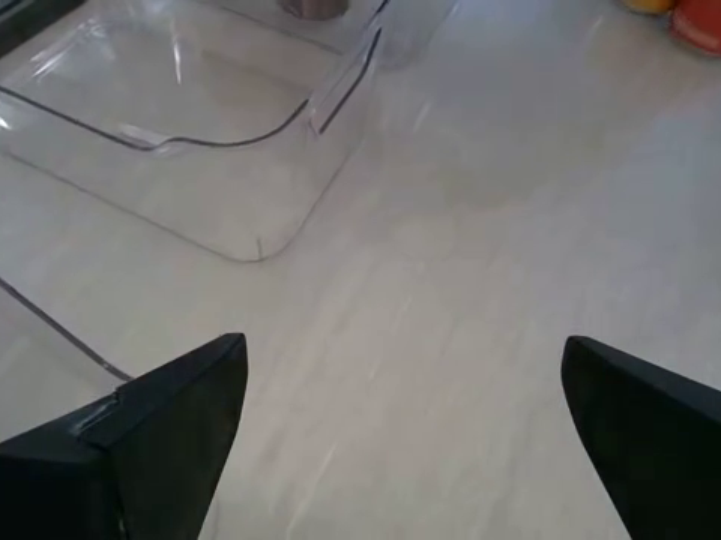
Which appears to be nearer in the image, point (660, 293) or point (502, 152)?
point (660, 293)

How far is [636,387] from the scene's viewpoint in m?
0.081

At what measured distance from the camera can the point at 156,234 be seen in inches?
11.23

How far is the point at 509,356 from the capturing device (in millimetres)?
265

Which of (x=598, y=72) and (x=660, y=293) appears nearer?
(x=660, y=293)

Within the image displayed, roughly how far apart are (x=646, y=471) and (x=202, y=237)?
25.6 centimetres

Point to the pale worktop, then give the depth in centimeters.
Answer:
(463, 257), 29.5 centimeters

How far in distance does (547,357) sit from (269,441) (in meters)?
0.154

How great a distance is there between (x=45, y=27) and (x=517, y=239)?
389 millimetres

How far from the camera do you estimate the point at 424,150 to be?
1.107 feet

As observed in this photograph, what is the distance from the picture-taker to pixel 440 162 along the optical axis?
333 millimetres

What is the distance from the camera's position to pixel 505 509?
226 mm

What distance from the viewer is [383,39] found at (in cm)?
39.7

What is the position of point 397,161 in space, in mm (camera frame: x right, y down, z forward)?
(24, -73, 330)

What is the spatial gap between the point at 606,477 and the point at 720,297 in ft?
0.886

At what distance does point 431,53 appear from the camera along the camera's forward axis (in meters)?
0.393

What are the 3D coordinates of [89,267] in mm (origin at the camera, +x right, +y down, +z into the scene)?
(-154, -1, 270)

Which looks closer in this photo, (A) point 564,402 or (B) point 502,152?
(A) point 564,402

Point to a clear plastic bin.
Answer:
(182, 90)
